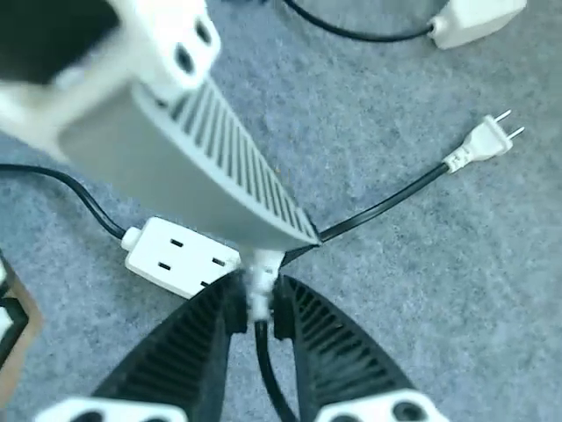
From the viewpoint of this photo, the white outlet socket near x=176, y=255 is 7.1 in away.
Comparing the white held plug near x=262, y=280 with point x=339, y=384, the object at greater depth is the white held plug near x=262, y=280.
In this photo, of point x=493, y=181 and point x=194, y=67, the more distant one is point x=493, y=181.
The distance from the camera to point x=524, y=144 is 9.6 in.
